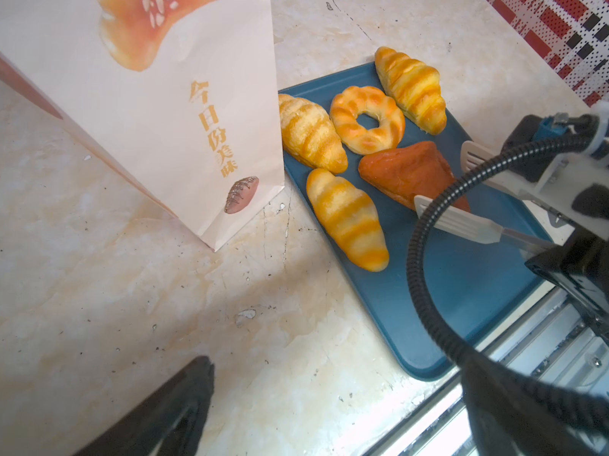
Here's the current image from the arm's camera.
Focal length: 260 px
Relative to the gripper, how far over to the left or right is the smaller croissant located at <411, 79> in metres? 0.108 m right
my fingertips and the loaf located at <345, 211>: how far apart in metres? around 0.193 m
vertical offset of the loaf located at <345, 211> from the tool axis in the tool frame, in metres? 0.023 m down
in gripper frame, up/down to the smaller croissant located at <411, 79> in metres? 0.097 m up
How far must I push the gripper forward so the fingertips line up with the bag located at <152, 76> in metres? around 0.074 m
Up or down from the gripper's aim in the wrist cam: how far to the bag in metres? 0.092 m up
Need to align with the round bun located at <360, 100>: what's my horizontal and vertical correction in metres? 0.037 m right, 0.073 m up
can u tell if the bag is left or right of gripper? left
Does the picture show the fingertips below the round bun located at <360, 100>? yes
